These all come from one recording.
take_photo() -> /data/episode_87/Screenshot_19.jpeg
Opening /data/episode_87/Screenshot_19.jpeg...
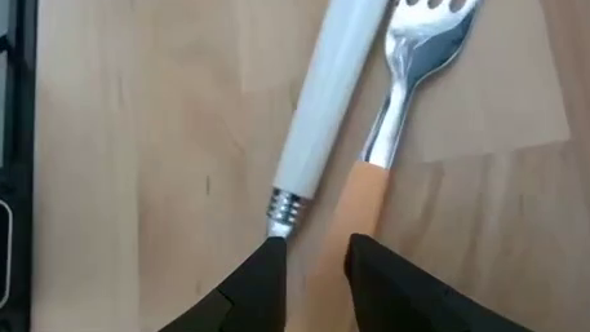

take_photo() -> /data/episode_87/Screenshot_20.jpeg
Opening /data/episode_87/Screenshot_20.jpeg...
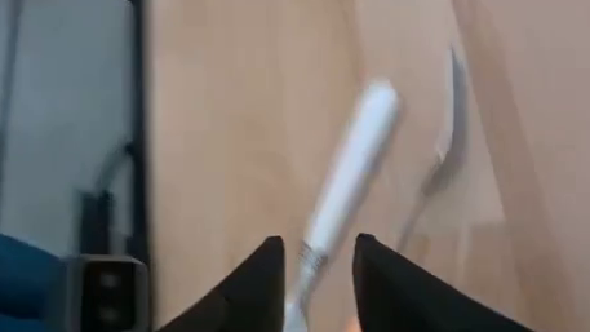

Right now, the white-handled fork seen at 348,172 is 0.10 m from the gripper tips.
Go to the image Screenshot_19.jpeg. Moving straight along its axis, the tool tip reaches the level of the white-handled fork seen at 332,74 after 0.02 m.
